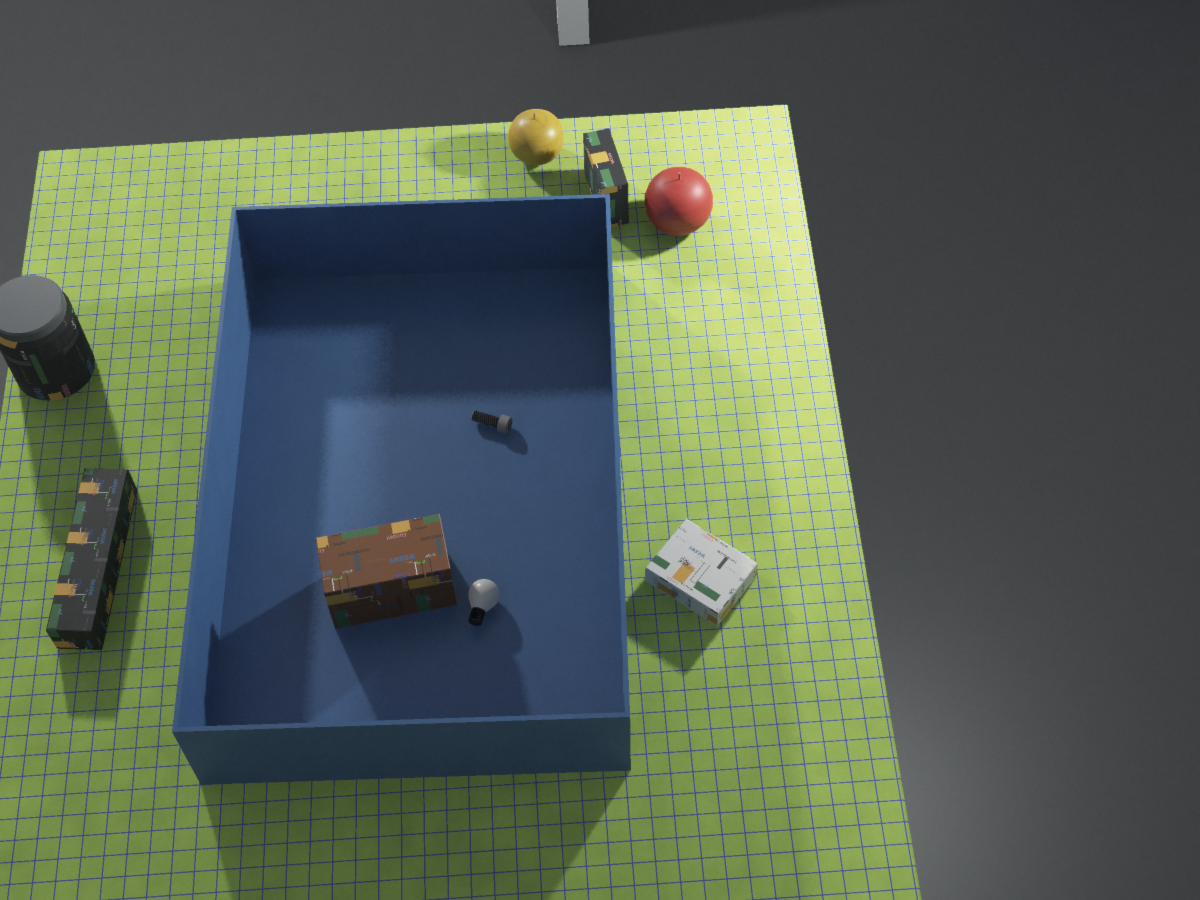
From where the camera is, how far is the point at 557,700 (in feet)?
5.48

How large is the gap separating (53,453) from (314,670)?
39.1 centimetres

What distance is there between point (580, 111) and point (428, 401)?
62.71 inches

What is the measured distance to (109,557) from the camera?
172.7cm

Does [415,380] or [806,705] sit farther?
[415,380]

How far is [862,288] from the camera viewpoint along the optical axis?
3.09 m

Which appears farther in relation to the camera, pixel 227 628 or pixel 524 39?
pixel 524 39

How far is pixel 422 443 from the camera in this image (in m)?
1.83

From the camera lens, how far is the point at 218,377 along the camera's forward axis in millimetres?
1748

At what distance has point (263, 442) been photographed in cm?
183.8

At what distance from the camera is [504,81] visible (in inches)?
133.10

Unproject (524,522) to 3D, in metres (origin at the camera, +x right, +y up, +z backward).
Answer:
(-0.076, -0.073, -1.779)

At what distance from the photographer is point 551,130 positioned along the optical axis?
2002mm

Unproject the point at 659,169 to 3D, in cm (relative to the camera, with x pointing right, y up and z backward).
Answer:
(6.9, 32.5, -203.7)

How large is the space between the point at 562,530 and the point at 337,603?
9.53 inches

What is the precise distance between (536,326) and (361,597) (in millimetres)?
396

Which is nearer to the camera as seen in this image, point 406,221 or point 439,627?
point 439,627
